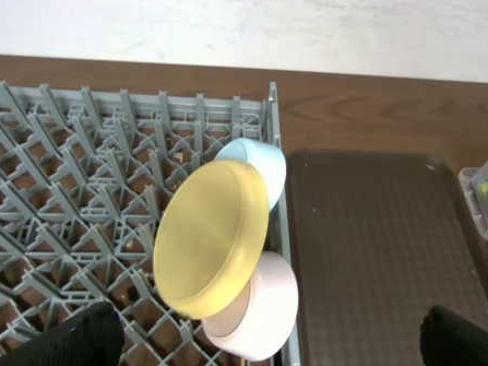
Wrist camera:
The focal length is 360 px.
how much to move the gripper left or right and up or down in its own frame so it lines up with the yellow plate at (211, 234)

left 6.1 centimetres / down 12.1 centimetres

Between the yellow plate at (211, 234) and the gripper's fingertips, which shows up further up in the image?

the yellow plate at (211, 234)

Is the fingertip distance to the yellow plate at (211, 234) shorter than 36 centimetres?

yep

